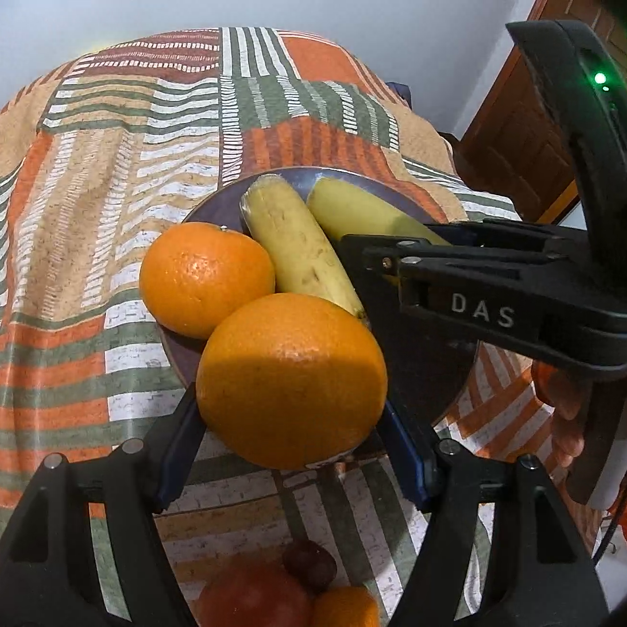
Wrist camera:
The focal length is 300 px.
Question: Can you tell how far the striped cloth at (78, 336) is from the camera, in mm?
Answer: About 136 mm.

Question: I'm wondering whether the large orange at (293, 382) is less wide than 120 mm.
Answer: Yes.

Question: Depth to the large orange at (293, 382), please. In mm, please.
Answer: About 83 mm.

